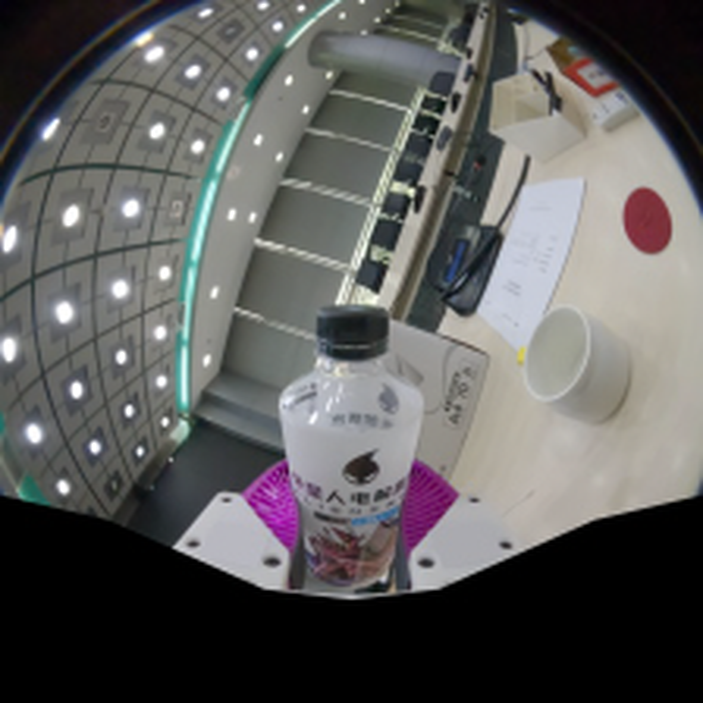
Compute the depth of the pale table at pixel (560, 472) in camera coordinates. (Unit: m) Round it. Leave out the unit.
0.2
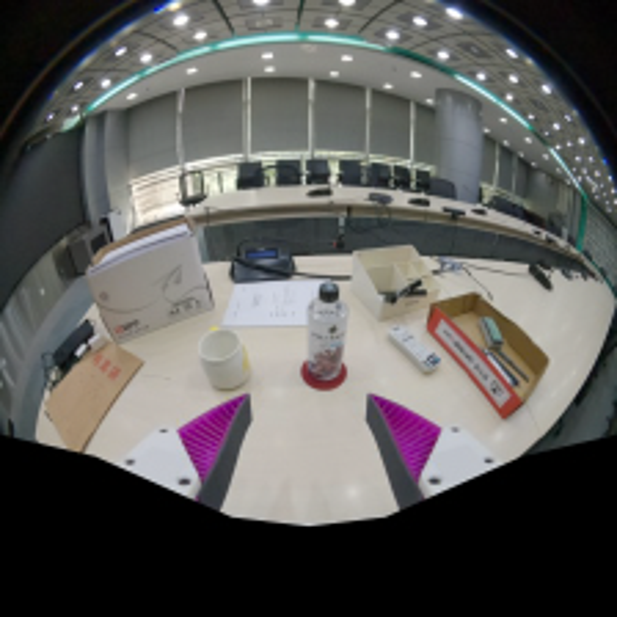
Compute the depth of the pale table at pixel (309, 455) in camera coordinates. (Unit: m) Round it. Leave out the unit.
0.3
